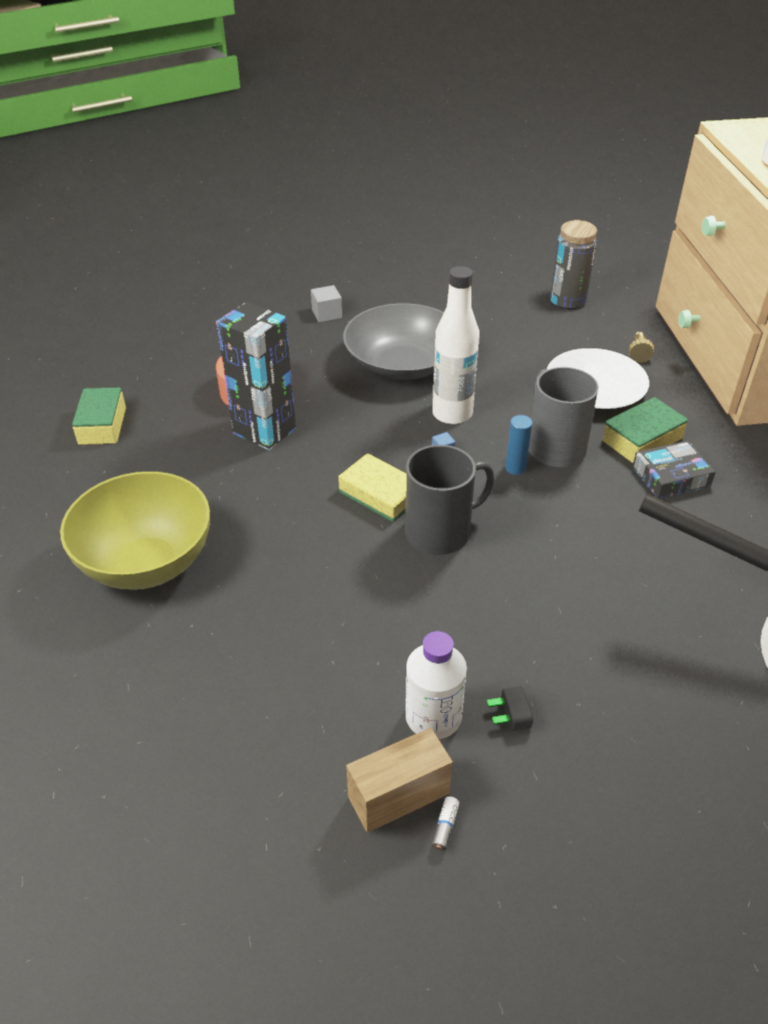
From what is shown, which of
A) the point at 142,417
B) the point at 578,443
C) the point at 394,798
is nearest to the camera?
the point at 394,798

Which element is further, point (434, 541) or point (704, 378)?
point (704, 378)

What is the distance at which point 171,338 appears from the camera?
1.516 metres

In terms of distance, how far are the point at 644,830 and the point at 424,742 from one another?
0.756 feet

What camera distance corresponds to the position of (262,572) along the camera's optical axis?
113.8cm

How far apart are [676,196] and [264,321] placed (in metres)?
1.100

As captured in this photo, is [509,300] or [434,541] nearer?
[434,541]

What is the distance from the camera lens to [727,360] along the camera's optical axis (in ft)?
4.363

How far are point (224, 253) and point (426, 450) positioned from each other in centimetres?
79.5

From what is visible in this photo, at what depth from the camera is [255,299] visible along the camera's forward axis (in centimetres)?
160.4

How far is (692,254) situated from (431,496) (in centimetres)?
64.7

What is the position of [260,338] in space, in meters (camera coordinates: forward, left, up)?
(1.185, 0.160, 0.225)

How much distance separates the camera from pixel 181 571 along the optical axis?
1.092m

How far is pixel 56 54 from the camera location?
2.133 meters

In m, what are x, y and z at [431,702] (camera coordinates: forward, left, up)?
(0.920, -0.048, -0.191)

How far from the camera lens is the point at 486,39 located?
262.0cm

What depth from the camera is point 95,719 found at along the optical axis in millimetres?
985

